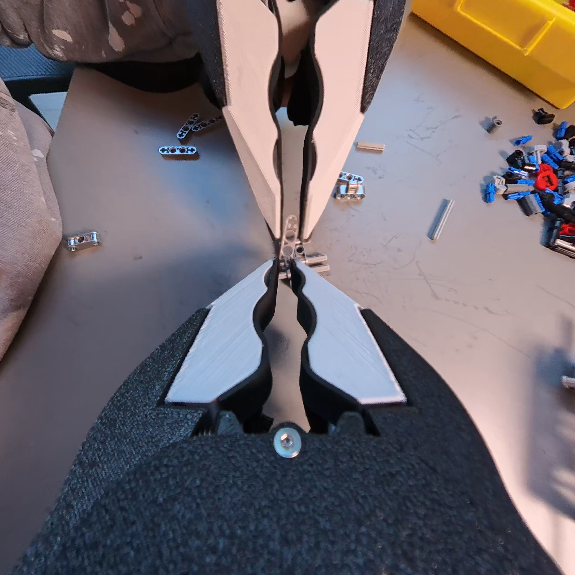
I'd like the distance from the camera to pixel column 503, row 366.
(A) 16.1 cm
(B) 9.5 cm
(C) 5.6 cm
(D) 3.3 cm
(A) 16.1 cm
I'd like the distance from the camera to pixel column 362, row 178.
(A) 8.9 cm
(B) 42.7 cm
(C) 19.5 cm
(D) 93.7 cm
(C) 19.5 cm
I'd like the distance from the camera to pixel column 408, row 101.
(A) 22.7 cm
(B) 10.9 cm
(A) 22.7 cm
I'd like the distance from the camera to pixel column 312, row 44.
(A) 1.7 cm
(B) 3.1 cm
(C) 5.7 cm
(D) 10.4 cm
(D) 10.4 cm
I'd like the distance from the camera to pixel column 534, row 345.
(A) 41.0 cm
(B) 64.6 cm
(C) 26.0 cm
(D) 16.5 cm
(D) 16.5 cm
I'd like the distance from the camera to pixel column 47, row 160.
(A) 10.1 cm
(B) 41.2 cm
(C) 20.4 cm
(C) 20.4 cm
